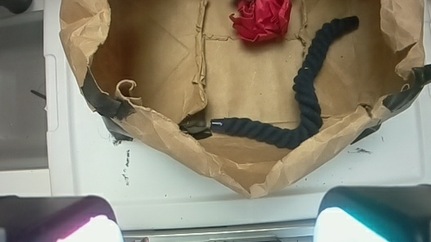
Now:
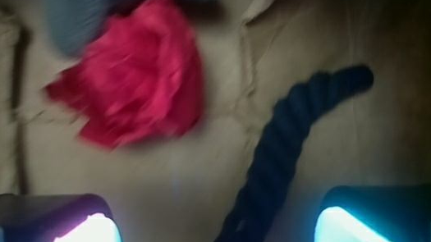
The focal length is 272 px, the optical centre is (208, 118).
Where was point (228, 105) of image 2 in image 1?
[295, 33]
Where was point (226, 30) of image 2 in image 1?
[294, 2]
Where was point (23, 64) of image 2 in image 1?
[207, 14]
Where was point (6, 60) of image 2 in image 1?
[200, 12]
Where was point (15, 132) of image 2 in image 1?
[203, 42]
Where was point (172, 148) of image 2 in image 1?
[270, 50]
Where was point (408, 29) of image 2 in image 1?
out of view
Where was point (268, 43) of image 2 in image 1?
[312, 7]
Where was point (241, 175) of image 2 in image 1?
[301, 63]
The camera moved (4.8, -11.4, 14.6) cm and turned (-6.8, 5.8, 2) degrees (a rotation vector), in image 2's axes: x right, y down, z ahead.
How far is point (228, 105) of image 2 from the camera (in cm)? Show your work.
Match in image 1: (295, 33)
Lens distortion: small
Corrected for the turn = (295, 33) rotated by (6.8, -5.8, -2) degrees = (265, -4)
Parallax in y = -4 − 105 = -109 px
Pixels from centre = -4 − 118 = -122 px
Depth = (focal length × move down − pixels from centre × move ahead) / parallax = (272 × (-11.4) − (-122) × 14.6) / (-109) = (-3100.8 − (-1781.2)) / (-109) = -1319.6 / (-109) = 12.1 cm
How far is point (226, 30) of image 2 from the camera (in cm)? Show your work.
Match in image 1: (294, 2)
Lens distortion: small
Corrected for the turn = (294, 2) rotated by (6.8, -5.8, -2) degrees = (264, -37)
Parallax in y = -37 − 30 = -67 px
Pixels from centre = -37 − 118 = -155 px
Depth = (focal length × move down − pixels from centre × move ahead) / parallax = (272 × (-11.4) − (-155) × 14.6) / (-67) = (-3100.8 − (-2263)) / (-67) = -837.8 / (-67) = 12.5 cm
